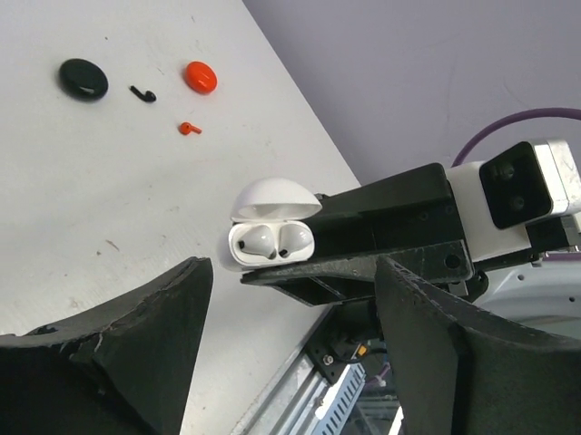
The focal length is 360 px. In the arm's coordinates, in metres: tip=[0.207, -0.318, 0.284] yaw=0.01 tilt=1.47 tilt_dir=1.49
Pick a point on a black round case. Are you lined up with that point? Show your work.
Black round case: at (83, 78)
Where the gripper would land, going straight down: (245, 285)
Offset right in the picture: about -0.104 m
Offset up in the picture: about 0.274 m
Picture right, in the arm's axes = (cos(yaw), sin(yaw)) = (cos(0.01), sin(0.01)) = (1.000, 0.010)
Picture up, in the arm's axes = (-sin(yaw), cos(yaw)) = (-0.010, 1.000)
Move = offset right * picture right + offset up * picture up = -0.104 * (1.000, 0.010) + 0.274 * (-0.010, 1.000) = (-0.107, 0.273) m
Target = tip + move = (0.207, -0.318) + (-0.107, 0.273) = (0.100, -0.045) m
Distance to move = sqrt((-0.107)^2 + 0.273^2) = 0.293 m
Lined up (within 0.02 m)? 0.293 >= 0.02, so no
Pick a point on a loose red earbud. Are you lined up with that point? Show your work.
Loose red earbud: at (189, 129)
Where the gripper would land, going straight down: (245, 285)
Offset right in the picture: about 0.026 m, after correcting for the viewing angle (in raw pixels, the point is left of the landing spot)
Offset up in the picture: about 0.292 m
Picture right, in the arm's axes = (cos(yaw), sin(yaw)) = (cos(0.01), sin(0.01)) = (1.000, 0.010)
Picture up, in the arm's axes = (-sin(yaw), cos(yaw)) = (-0.010, 1.000)
Move = offset right * picture right + offset up * picture up = 0.026 * (1.000, 0.010) + 0.292 * (-0.010, 1.000) = (0.023, 0.292) m
Target = tip + move = (0.207, -0.318) + (0.023, 0.292) = (0.230, -0.026) m
Distance to move = sqrt(0.023^2 + 0.292^2) = 0.293 m
Lined up (within 0.02 m)? 0.293 >= 0.02, so no
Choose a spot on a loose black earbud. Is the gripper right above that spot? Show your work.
Loose black earbud: at (142, 92)
Where the gripper would land, going straight down: (245, 285)
Offset right in the picture: about -0.041 m
Offset up in the picture: about 0.317 m
Picture right, in the arm's axes = (cos(yaw), sin(yaw)) = (cos(0.01), sin(0.01)) = (1.000, 0.010)
Picture up, in the arm's axes = (-sin(yaw), cos(yaw)) = (-0.010, 1.000)
Move = offset right * picture right + offset up * picture up = -0.041 * (1.000, 0.010) + 0.317 * (-0.010, 1.000) = (-0.044, 0.317) m
Target = tip + move = (0.207, -0.318) + (-0.044, 0.317) = (0.163, -0.001) m
Distance to move = sqrt((-0.044)^2 + 0.317^2) = 0.320 m
Lined up (within 0.02 m)? 0.320 >= 0.02, so no
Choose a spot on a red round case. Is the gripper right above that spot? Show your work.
Red round case: at (200, 77)
Where the gripper would land, going straight down: (245, 285)
Offset right in the picture: about 0.020 m, after correcting for the viewing angle (in raw pixels, the point is left of the landing spot)
Offset up in the picture: about 0.383 m
Picture right, in the arm's axes = (cos(yaw), sin(yaw)) = (cos(0.01), sin(0.01)) = (1.000, 0.010)
Picture up, in the arm's axes = (-sin(yaw), cos(yaw)) = (-0.010, 1.000)
Move = offset right * picture right + offset up * picture up = 0.020 * (1.000, 0.010) + 0.383 * (-0.010, 1.000) = (0.016, 0.383) m
Target = tip + move = (0.207, -0.318) + (0.016, 0.383) = (0.223, 0.065) m
Distance to move = sqrt(0.016^2 + 0.383^2) = 0.383 m
Lined up (within 0.02 m)? 0.383 >= 0.02, so no
